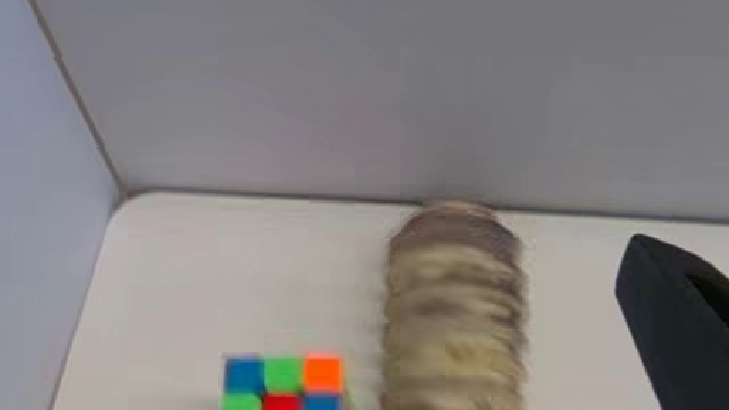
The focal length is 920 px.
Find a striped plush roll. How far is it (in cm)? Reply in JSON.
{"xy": [453, 352], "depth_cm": 43.2}
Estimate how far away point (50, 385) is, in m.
0.51
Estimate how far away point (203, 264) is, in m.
0.54
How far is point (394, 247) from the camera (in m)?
0.49
